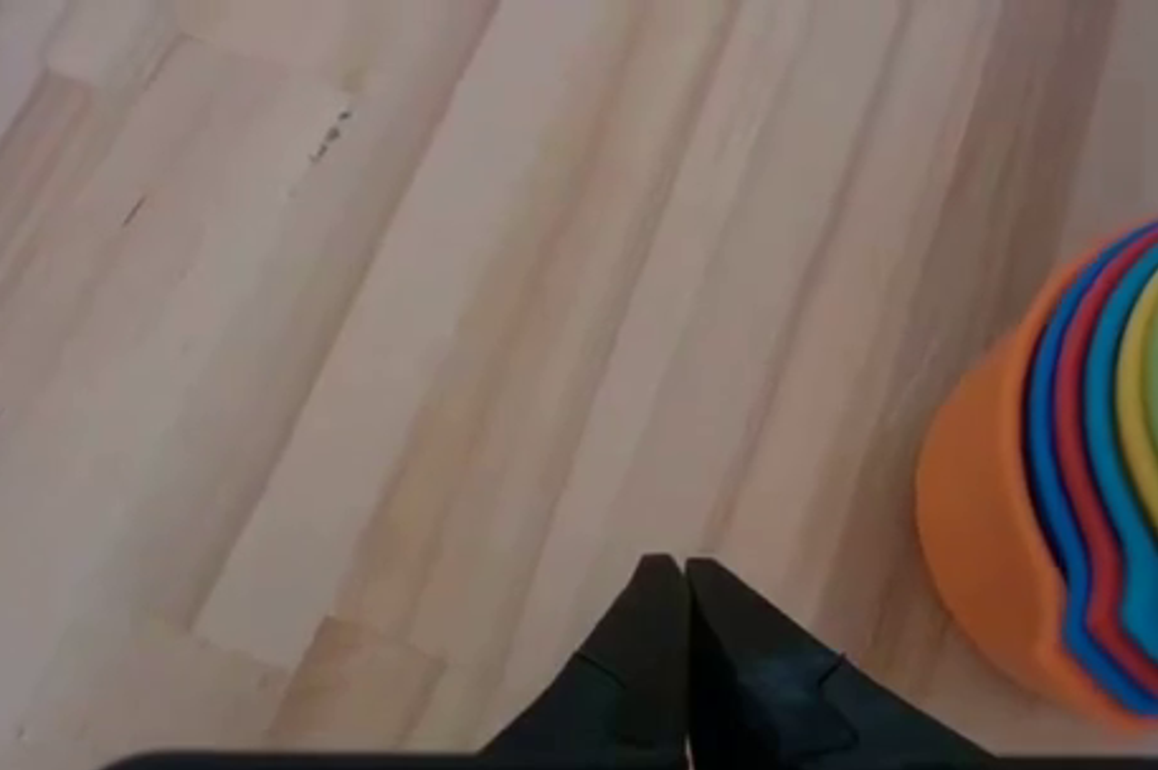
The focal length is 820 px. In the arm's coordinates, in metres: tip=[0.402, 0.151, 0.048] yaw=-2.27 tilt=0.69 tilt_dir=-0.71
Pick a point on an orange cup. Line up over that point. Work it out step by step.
Orange cup: pixel (997, 517)
Where the gripper would land: (671, 655)
Gap right in the image ≈ 0.047 m
Gap up in the image ≈ 0.015 m
Image right, in the arm's axes = (cos(yaw), sin(yaw)) = (cos(-2.27), sin(-2.27)) = (-0.644, -0.765)
Image up, in the arm's axes = (-sin(yaw), cos(yaw)) = (0.765, -0.644)
Move = gap right × image right + gap up × image up = 0.047 × (-0.644, -0.765) + 0.015 × (0.765, -0.644) = (-0.019, -0.046) m
Target = tip + move = (0.402, 0.151) + (-0.019, -0.046) = (0.383, 0.105) m
Distance to move = √((-0.019)² + (-0.046)²) = 0.050 m
Already lined up (within 0.02 m)? 0.050 ≥ 0.02, so no
